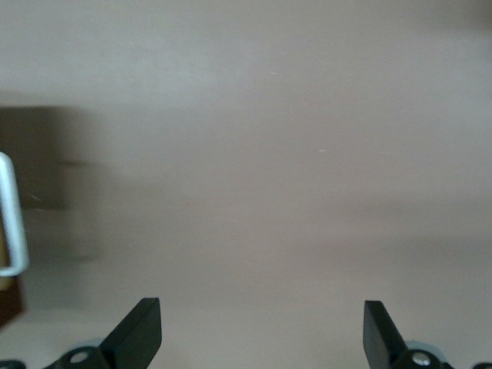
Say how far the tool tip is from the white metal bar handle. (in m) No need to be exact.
0.45 m.
